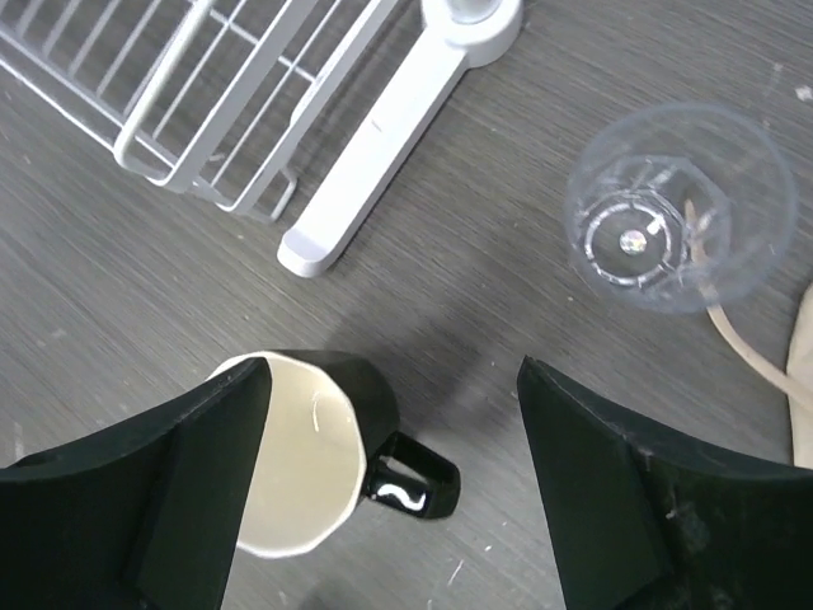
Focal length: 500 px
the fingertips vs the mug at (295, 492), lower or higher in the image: higher
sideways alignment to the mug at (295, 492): left 4.7 centimetres
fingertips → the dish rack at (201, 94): 29.3 centimetres
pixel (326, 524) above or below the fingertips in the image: below
